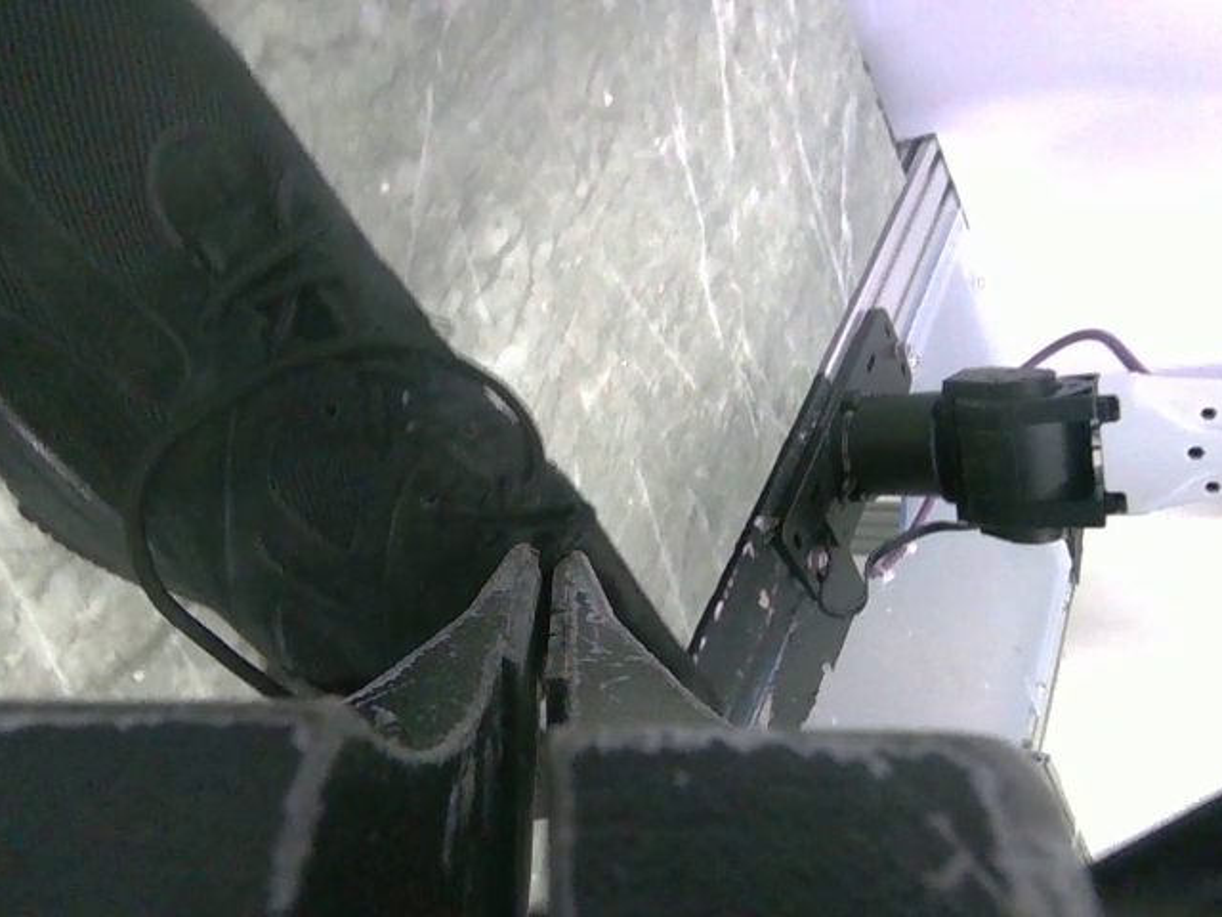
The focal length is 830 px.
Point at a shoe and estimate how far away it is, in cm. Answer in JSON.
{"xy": [163, 342], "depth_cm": 17.2}
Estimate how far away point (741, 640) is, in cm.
44.0
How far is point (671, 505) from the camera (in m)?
0.397
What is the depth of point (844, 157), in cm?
53.7
